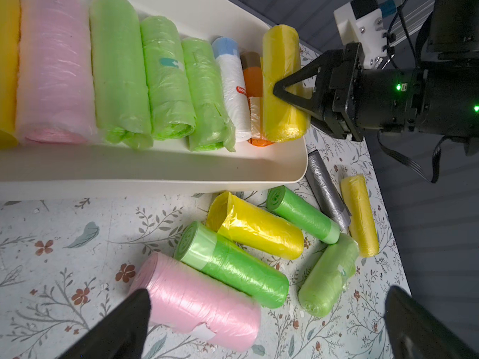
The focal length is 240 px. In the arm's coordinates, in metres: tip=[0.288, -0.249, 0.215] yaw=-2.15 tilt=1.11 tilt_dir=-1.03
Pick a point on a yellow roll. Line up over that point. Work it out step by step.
Yellow roll: at (243, 223)
Spot straight below the gripper: (130, 297)
Error right in the picture ≈ 0.096 m
Error up in the picture ≈ 0.072 m
Picture right, in the arm's axes = (cos(yaw), sin(yaw)) = (cos(-2.15), sin(-2.15)) = (-0.547, -0.837)
Picture up, in the arm's axes = (-sin(yaw), cos(yaw)) = (0.837, -0.547)
Move = error right × picture right + error up × picture up = 0.096 × (-0.547, -0.837) + 0.072 × (0.837, -0.547) = (0.008, -0.120) m
Goal = tip + move = (0.288, -0.249) + (0.008, -0.120) = (0.296, -0.369) m
Length of the move = √(0.008² + (-0.120)²) = 0.120 m
Already lined up (within 0.02 m)? 0.120 ≥ 0.02, so no
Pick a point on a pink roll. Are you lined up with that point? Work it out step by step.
Pink roll: at (196, 305)
Spot straight below the gripper: (130, 297)
Error right in the picture ≈ 0.048 m
Error up in the picture ≈ -0.007 m
Picture right, in the arm's axes = (cos(yaw), sin(yaw)) = (cos(-2.15), sin(-2.15)) = (-0.547, -0.837)
Picture up, in the arm's axes = (-sin(yaw), cos(yaw)) = (0.837, -0.547)
Move = error right × picture right + error up × picture up = 0.048 × (-0.547, -0.837) + (-0.007) × (0.837, -0.547) = (-0.032, -0.036) m
Goal = tip + move = (0.288, -0.249) + (-0.032, -0.036) = (0.256, -0.285) m
Length of the move = √((-0.032)² + (-0.036)²) = 0.048 m
Lined up (within 0.02 m)? 0.048 ≥ 0.02, so no
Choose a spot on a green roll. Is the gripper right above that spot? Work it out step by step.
Green roll: at (286, 204)
Spot straight below the gripper: (130, 297)
Error right in the picture ≈ 0.179 m
Error up in the picture ≈ 0.114 m
Picture right, in the arm's axes = (cos(yaw), sin(yaw)) = (cos(-2.15), sin(-2.15)) = (-0.547, -0.837)
Picture up, in the arm's axes = (-sin(yaw), cos(yaw)) = (0.837, -0.547)
Move = error right × picture right + error up × picture up = 0.179 × (-0.547, -0.837) + 0.114 × (0.837, -0.547) = (-0.002, -0.212) m
Goal = tip + move = (0.288, -0.249) + (-0.002, -0.212) = (0.286, -0.461) m
Length of the move = √((-0.002)² + (-0.212)²) = 0.212 m
Lined up (within 0.02 m)? 0.212 ≥ 0.02, so no
